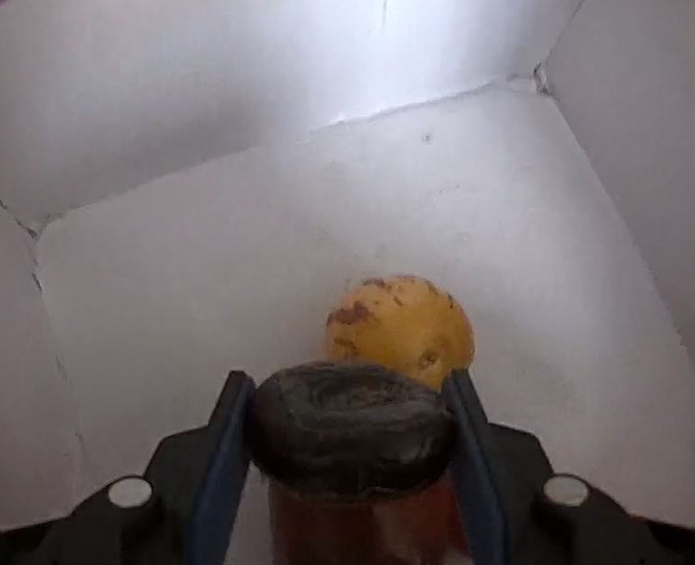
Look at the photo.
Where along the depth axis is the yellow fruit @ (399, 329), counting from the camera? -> Approx. 161 millimetres.
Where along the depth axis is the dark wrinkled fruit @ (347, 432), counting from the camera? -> Approx. 98 millimetres.
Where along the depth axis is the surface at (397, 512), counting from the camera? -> Approx. 133 millimetres.
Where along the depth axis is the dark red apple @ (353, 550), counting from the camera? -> Approx. 130 millimetres.
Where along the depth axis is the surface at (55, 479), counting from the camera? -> Approx. 147 millimetres.
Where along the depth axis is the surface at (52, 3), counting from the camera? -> Approx. 114 millimetres.
